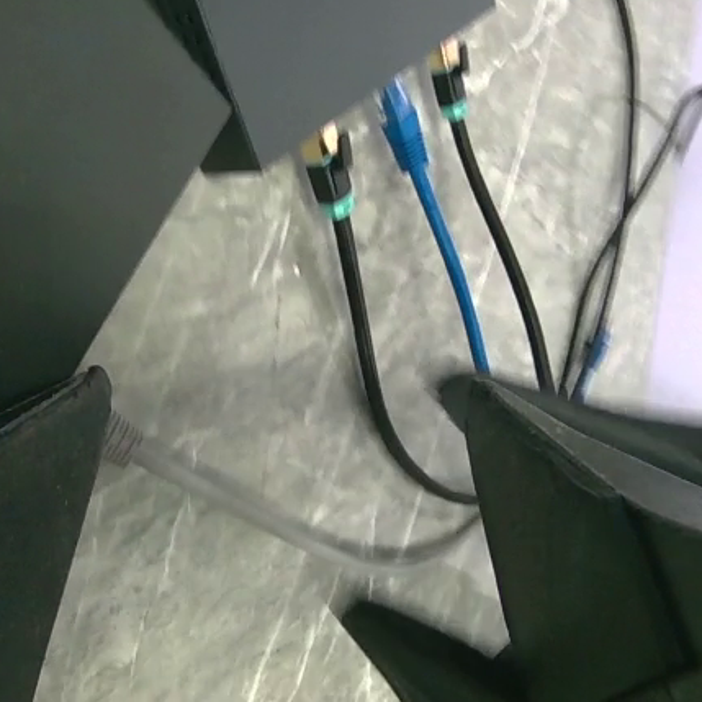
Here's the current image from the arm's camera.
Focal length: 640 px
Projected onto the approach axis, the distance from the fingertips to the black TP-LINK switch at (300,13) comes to 3.9 in.
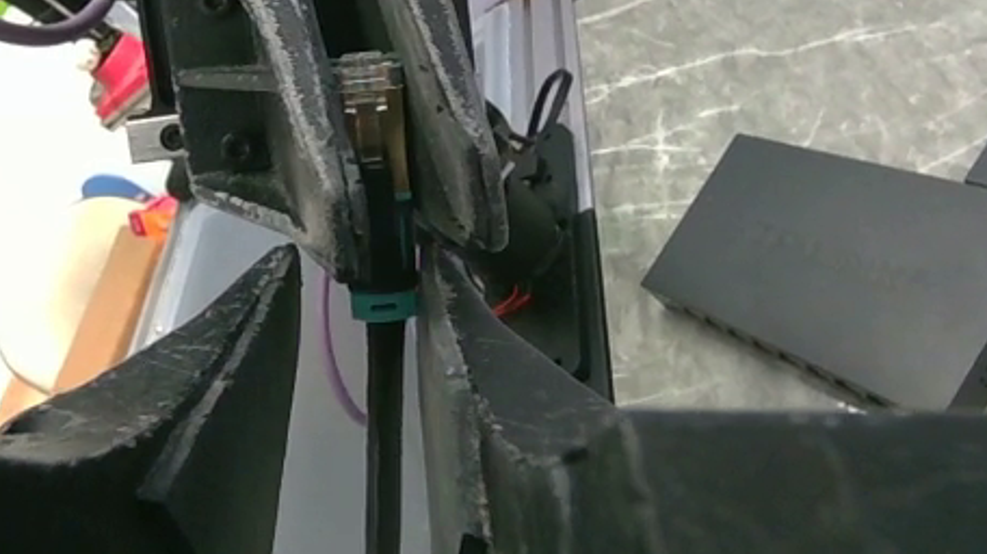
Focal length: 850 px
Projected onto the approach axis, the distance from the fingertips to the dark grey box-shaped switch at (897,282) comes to 4.2 in.
